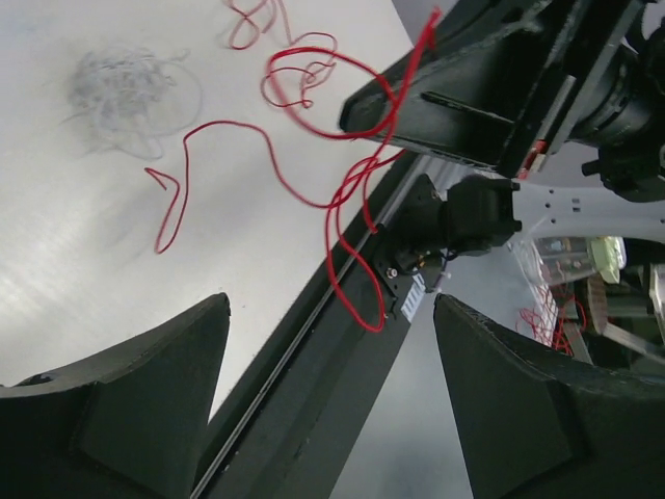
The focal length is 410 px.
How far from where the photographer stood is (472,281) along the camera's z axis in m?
0.699

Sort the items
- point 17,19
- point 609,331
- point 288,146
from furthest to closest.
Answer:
point 609,331
point 288,146
point 17,19

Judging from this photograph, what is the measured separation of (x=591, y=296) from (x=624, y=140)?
6.079 ft

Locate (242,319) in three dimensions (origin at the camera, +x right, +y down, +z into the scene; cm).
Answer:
(-8.1, 5.8, 37.9)

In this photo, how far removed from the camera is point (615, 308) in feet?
7.597

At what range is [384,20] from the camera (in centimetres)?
59.6

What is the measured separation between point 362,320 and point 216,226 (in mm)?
210

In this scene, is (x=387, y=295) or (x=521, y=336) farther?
(x=387, y=295)

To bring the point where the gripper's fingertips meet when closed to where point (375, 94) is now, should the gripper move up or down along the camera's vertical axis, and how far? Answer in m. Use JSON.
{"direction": "up", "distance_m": 0.082}

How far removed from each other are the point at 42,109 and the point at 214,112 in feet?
0.452

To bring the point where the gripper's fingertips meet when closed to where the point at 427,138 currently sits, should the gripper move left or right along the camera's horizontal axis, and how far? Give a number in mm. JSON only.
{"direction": "right", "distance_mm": 43}

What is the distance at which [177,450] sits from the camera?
0.103m

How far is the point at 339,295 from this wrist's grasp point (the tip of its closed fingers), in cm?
32.0

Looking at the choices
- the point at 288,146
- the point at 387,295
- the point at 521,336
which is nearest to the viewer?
the point at 521,336

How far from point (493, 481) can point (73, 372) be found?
9.5 centimetres

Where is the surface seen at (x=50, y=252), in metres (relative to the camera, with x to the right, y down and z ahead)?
(-0.190, -0.003, 0.276)

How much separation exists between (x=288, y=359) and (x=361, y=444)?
0.487 feet

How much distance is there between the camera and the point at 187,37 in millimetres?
367

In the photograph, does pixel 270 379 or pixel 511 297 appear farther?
pixel 511 297

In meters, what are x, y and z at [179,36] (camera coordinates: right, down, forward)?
(-0.134, -0.195, 0.361)

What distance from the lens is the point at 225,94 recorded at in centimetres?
39.0

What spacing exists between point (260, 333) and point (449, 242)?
0.861 feet

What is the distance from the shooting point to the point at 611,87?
18.9cm

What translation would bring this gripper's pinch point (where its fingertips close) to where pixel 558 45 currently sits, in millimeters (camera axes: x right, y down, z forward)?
(95, -103, 15)

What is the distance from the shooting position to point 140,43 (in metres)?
0.336

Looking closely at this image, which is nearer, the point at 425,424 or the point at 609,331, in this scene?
the point at 425,424

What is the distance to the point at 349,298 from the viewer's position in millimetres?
479
